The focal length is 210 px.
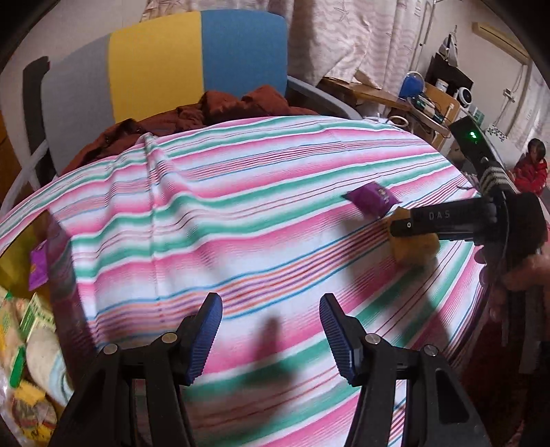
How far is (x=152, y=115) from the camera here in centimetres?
62.4

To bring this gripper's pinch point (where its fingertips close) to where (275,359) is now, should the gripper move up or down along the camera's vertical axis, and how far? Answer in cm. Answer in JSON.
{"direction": "down", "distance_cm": 5.3}

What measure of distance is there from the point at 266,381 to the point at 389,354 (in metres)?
0.099

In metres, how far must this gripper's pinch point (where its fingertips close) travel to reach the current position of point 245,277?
0.051

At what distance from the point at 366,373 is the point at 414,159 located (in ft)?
1.685

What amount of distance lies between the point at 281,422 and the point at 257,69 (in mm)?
1003

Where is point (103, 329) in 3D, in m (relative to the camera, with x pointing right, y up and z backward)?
(-0.146, -0.078, -0.130)

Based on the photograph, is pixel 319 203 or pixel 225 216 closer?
pixel 225 216

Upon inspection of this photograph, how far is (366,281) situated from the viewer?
192mm

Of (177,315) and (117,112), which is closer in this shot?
(177,315)

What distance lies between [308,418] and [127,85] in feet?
3.225

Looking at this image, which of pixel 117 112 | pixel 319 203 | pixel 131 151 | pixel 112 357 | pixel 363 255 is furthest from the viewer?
pixel 117 112

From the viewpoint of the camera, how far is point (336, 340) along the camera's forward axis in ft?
0.284

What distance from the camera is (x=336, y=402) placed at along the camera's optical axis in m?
0.119

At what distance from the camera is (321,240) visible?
21.8cm

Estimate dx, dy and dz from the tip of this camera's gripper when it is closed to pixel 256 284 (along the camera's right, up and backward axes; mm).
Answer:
(-11, -3, -46)

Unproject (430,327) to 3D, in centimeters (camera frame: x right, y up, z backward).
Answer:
(16.9, -9.1, -16.1)

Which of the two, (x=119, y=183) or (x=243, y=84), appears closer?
(x=119, y=183)

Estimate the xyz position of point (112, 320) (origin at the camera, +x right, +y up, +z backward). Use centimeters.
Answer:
(-13.4, -6.8, -13.4)

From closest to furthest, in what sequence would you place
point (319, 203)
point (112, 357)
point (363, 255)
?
point (112, 357)
point (363, 255)
point (319, 203)

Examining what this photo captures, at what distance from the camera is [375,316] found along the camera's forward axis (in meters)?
0.169

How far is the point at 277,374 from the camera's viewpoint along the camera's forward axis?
132 millimetres

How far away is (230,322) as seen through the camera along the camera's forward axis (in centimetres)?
15.4

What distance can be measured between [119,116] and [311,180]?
2.660 ft

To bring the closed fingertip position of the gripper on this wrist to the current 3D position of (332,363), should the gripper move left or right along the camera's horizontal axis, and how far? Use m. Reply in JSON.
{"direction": "right", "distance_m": 0.049}

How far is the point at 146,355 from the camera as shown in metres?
0.062

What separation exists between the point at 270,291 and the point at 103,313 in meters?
0.156
